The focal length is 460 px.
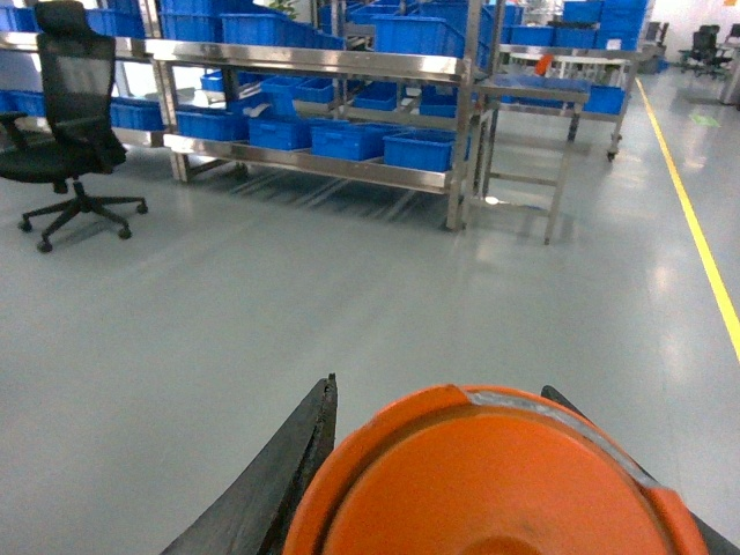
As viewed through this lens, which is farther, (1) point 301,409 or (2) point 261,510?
(1) point 301,409

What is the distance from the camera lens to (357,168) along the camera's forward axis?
2.52m

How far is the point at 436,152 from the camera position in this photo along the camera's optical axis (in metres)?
2.36

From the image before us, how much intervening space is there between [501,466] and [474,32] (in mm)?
2406

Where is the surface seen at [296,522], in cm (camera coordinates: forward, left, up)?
(6.5, 1.2, -3.3)

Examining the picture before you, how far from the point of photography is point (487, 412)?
0.232 ft

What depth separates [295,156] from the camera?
2641 millimetres

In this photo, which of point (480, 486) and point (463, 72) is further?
point (463, 72)

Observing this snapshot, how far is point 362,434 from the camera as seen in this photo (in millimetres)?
74

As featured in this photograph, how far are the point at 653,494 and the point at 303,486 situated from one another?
0.05 m

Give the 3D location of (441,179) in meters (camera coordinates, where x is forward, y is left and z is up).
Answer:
(2.386, -0.315, 0.554)

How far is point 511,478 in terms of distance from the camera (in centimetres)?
6.7

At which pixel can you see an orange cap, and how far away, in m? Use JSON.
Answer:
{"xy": [497, 487], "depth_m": 0.066}

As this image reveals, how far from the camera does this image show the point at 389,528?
66 millimetres

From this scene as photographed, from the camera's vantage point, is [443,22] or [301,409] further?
[443,22]

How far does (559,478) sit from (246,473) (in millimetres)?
46

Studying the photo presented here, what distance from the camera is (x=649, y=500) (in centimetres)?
6.5
